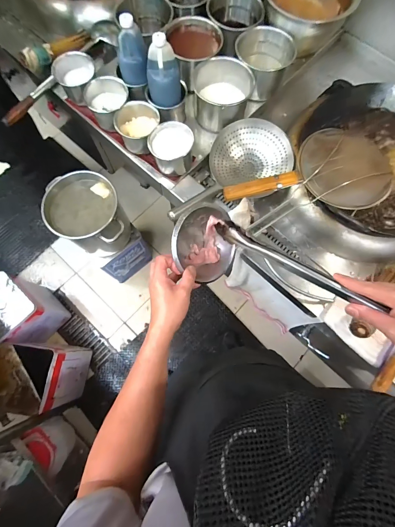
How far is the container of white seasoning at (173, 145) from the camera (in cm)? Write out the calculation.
Edges: (170, 121), (170, 176)
Actual span: about 15.8 cm
Span in the image = 176 - 121 = 55 px
Focal length: about 260 px
Depth = focal length * actual span / span in the image = 260 * 15.8 / 55 = 74.7 cm
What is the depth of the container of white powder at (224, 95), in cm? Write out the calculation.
Edges: (216, 56), (216, 134)
Actual span: about 23.4 cm
Span in the image = 134 - 56 = 78 px
Depth = focal length * actual span / span in the image = 260 * 23.4 / 78 = 78.0 cm
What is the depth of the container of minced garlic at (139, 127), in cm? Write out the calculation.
Edges: (137, 100), (137, 155)
Actual span: about 16.1 cm
Span in the image = 155 - 100 = 55 px
Depth = focal length * actual span / span in the image = 260 * 16.1 / 55 = 76.1 cm
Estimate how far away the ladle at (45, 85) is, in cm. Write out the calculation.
Edges: (74, 52), (6, 126)
Actual span: about 31.4 cm
Span in the image = sqrt((74 - 6)^2 + (126 - 52)^2) = 100 px
Depth = focal length * actual span / span in the image = 260 * 31.4 / 100 = 81.6 cm
